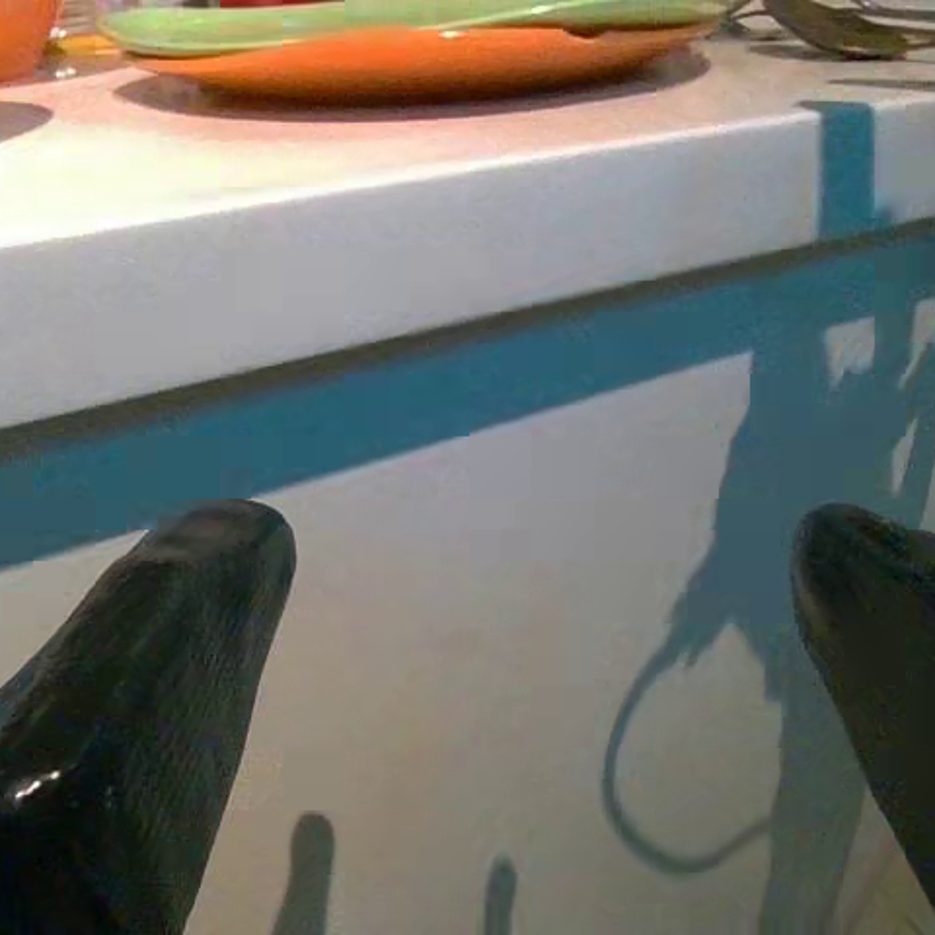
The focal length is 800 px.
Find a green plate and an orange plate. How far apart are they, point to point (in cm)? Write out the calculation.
Green plate: at (150, 30), depth ~ 24.1 cm
Orange plate: at (367, 63), depth ~ 21.4 cm
Gap across the image ~ 7.4 cm
Depth gap = 24.1 - 21.4 = 2.7 cm
Total distance = sqrt(gap across the image**2 + depth gap**2) = sqrt(7.4**2 + 2.7**2) = 7.9 cm
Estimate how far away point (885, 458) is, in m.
0.346
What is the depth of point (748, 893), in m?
0.566
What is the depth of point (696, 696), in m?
0.380
